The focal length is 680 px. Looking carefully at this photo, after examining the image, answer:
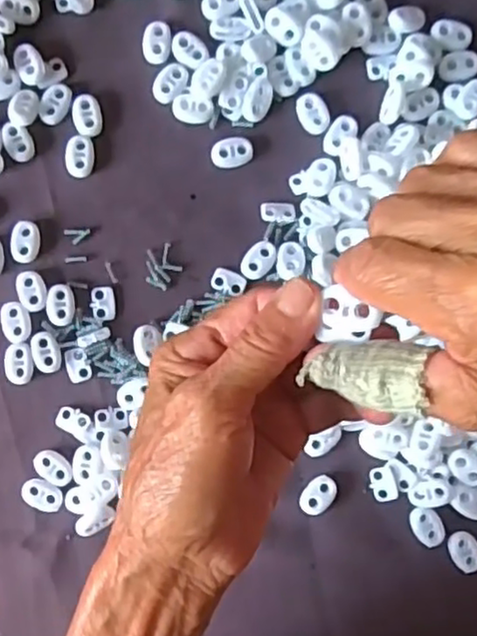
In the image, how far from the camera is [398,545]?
0.378 metres

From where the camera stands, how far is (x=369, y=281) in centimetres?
20.9

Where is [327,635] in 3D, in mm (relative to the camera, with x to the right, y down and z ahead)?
(49, 177, 369)

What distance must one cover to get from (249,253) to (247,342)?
159 millimetres

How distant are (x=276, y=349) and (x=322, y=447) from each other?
160mm

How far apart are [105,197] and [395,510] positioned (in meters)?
0.236

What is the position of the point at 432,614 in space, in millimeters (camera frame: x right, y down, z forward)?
(107, 165, 376)

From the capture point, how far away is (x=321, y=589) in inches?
14.59

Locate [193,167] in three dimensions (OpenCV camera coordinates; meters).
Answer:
(-0.026, -0.082, 0.387)

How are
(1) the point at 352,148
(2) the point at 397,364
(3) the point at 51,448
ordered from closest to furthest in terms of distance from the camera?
1. (2) the point at 397,364
2. (3) the point at 51,448
3. (1) the point at 352,148

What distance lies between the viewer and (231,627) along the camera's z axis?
357mm

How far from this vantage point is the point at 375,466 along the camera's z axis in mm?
379

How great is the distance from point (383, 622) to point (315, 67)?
307 millimetres

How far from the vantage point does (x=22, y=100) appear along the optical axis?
372mm

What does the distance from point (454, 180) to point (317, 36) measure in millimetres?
200

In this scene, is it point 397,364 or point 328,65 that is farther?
point 328,65

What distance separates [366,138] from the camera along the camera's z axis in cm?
39.7

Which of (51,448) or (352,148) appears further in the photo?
(352,148)

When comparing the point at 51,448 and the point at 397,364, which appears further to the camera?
the point at 51,448

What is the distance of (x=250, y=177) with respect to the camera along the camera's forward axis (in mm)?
390

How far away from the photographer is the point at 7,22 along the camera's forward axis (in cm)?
37.5

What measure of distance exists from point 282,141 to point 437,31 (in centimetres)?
10.3

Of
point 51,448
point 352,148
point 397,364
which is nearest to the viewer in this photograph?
point 397,364
